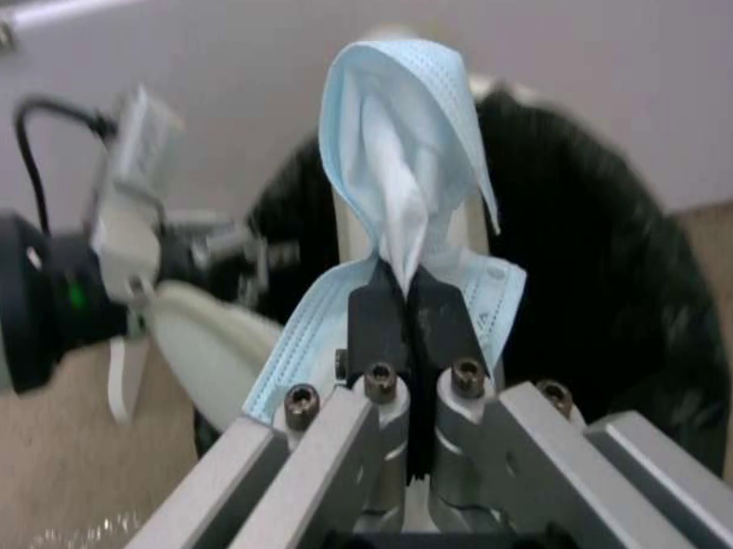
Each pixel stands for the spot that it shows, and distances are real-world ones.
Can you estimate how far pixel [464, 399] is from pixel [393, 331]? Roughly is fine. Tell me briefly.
Roughly 26 mm in a straight line.
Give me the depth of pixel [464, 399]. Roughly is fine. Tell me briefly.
The depth is 96 mm.
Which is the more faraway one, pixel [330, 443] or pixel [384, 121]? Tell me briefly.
It would be pixel [384, 121].
